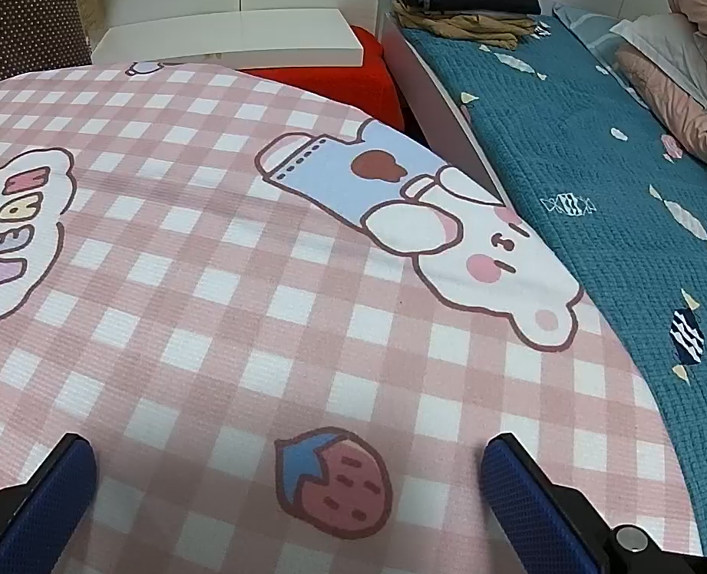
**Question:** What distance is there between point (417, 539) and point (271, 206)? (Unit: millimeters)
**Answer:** Approximately 119 millimeters.

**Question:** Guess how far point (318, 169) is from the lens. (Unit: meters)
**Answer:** Approximately 0.181 meters.

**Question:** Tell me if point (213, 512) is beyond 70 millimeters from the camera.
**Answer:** yes

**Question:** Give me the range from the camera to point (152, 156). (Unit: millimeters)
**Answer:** Point (152, 156) sits about 180 millimeters away.

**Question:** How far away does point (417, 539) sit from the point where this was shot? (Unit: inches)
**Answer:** I'd say 4.1 inches.

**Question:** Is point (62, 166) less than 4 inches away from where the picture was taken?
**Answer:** no

